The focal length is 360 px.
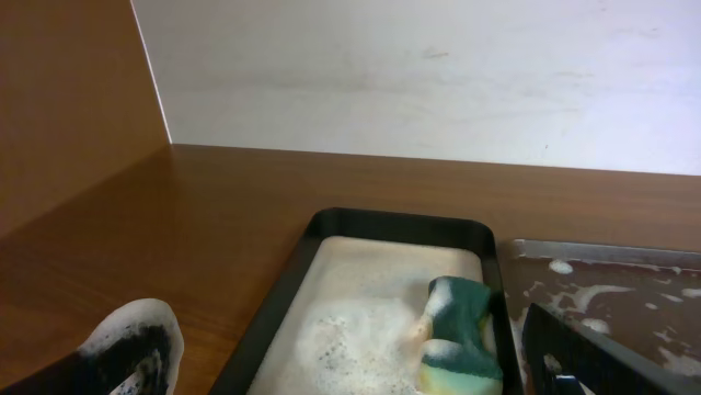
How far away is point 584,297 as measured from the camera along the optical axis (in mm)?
322

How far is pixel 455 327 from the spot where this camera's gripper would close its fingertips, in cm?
19.5

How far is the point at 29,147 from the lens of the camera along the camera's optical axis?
476mm

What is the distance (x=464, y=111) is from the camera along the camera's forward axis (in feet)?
1.867

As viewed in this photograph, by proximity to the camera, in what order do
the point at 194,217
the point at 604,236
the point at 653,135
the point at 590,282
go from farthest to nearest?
1. the point at 653,135
2. the point at 194,217
3. the point at 604,236
4. the point at 590,282

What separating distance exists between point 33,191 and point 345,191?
17.01 inches

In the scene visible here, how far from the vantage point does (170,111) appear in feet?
2.266

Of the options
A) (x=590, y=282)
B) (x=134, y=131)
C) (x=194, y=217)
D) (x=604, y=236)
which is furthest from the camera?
(x=134, y=131)

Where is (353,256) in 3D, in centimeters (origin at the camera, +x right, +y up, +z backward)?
(0.1, -6.2, -38.2)

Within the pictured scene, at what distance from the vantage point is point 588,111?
53.0cm

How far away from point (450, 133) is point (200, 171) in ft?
1.396

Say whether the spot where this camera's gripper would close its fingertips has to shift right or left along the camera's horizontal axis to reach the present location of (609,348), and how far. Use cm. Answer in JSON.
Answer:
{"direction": "right", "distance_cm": 5.1}

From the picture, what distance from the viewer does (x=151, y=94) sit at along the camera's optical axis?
0.665 metres

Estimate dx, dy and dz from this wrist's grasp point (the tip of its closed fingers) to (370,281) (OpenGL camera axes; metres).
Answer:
(0.019, -0.047, -0.252)

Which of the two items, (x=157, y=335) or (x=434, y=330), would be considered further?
(x=434, y=330)

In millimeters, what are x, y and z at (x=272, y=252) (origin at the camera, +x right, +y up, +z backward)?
(-91, -62, -403)

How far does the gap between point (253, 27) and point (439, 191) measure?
1.306ft

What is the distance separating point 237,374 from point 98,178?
1.636ft

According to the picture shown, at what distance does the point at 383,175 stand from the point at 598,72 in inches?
13.38

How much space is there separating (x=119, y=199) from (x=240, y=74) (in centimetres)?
28.2

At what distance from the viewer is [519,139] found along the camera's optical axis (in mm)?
571

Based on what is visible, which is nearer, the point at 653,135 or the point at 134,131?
the point at 653,135

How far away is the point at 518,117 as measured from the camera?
0.556m

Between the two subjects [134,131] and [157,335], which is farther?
[134,131]

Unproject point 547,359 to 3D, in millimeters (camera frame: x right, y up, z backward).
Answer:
(47, -39, -85)

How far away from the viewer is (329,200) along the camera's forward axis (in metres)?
0.505

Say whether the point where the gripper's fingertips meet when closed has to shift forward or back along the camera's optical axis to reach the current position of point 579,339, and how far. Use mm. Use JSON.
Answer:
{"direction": "back", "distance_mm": 22}
